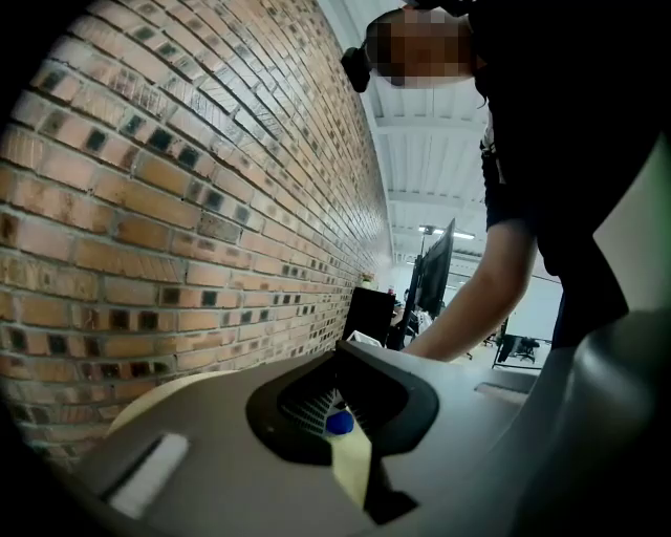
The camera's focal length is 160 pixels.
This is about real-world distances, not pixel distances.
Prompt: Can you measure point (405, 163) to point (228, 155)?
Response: 2.66 metres

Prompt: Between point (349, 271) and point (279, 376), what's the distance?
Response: 1.33 metres

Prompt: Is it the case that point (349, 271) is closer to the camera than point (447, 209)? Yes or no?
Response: Yes

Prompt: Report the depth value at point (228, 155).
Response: 0.31 metres

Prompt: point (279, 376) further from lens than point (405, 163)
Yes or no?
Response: No

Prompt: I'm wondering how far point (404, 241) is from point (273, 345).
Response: 4.93 metres

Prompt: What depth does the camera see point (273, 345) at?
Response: 0.62 metres

